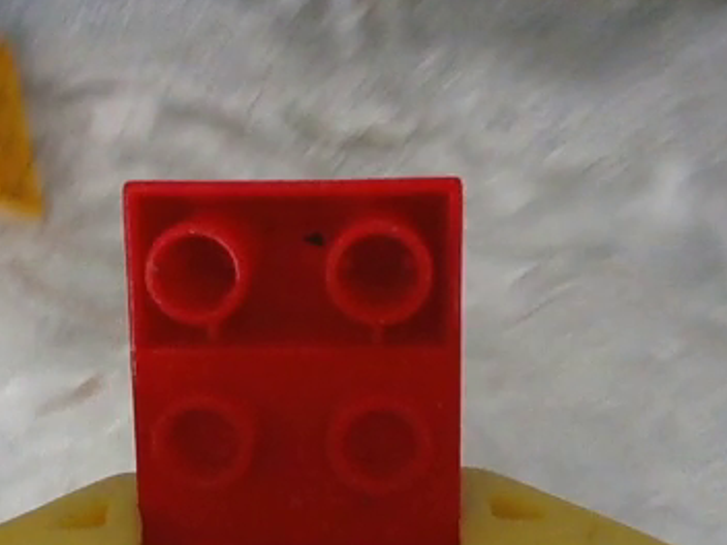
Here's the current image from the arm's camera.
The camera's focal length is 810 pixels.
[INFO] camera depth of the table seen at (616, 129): 24.3cm
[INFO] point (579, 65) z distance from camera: 24.6cm
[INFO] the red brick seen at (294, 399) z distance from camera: 7.2cm
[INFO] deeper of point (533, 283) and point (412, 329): point (533, 283)
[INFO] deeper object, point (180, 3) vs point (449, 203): point (180, 3)
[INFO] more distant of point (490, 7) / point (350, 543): point (490, 7)
